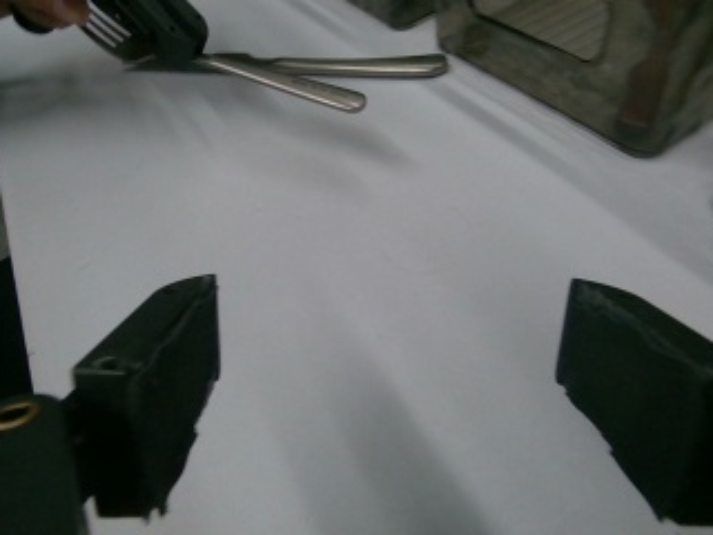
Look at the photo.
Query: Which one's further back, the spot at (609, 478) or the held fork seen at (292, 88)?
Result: The held fork seen at (292, 88).
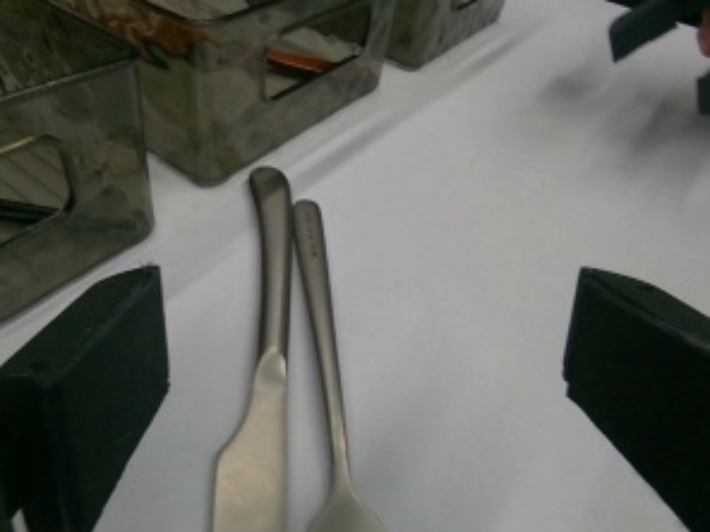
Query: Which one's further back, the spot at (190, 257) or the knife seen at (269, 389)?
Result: The spot at (190, 257).
